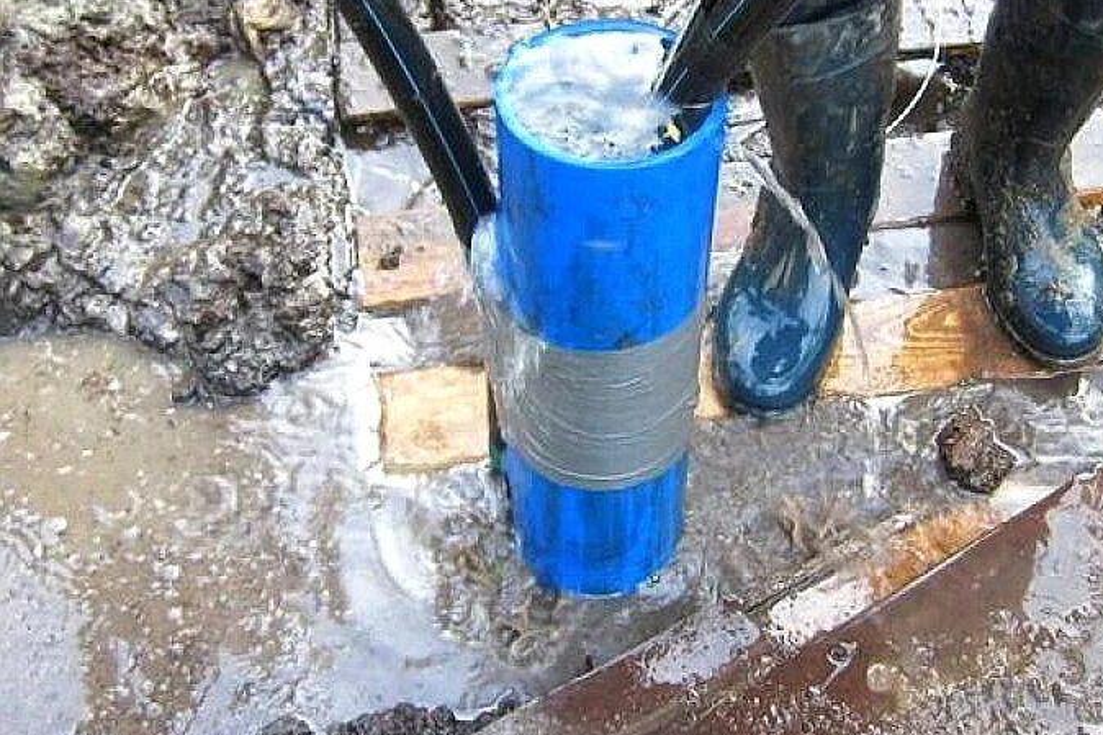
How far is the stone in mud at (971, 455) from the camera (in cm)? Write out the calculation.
Edges: (948, 419), (998, 488)
Real size ≈ 11.6 cm
Size in the image = √((998 − 948)² + (488 − 419)²) = 85 px
Focal length ≈ 1310 px
Distance = focal length × real size ÷ size in the image = 1310 × 11.6 ÷ 85 = 178.8 cm
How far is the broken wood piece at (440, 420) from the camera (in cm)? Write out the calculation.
Edges: (379, 419), (489, 419)
Real size ≈ 15.3 cm
Size in the image = 489 − 379 = 110 px
Distance = focal length × real size ÷ size in the image = 1310 × 15.3 ÷ 110 = 182.2 cm
